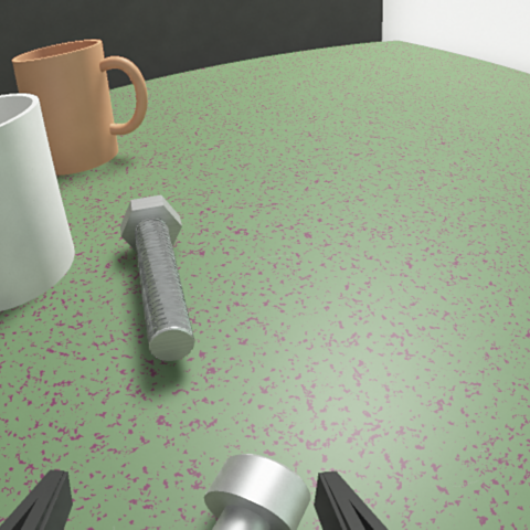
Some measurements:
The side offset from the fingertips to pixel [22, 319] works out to nine centimetres to the left.
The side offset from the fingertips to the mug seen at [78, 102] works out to nine centimetres to the left.
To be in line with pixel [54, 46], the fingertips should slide thirteen centimetres to the left.
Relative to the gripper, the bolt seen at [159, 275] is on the left.
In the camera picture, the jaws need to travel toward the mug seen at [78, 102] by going up.
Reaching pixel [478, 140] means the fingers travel twenty-eight centimetres to the right, twelve centimetres up and thirty-three centimetres forward.
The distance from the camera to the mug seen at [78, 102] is thirty-six centimetres.
